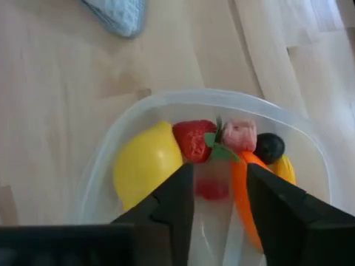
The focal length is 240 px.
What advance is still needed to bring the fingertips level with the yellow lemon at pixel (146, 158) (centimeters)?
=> 3.3 cm
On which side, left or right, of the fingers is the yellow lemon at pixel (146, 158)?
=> Left
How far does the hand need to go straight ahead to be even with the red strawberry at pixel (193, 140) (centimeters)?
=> 5.3 cm
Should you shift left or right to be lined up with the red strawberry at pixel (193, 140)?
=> Left
